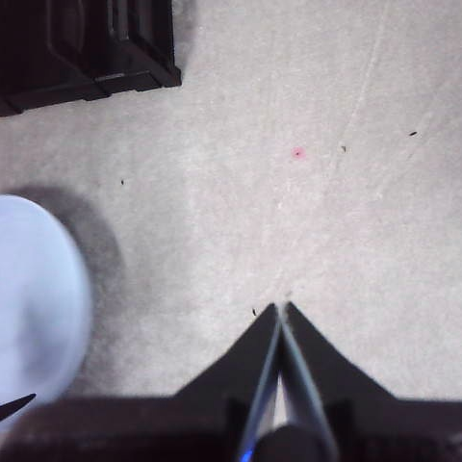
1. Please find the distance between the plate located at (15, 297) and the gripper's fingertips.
0.365 metres
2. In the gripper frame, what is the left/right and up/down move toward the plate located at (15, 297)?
0.245 metres left, 0.131 metres down
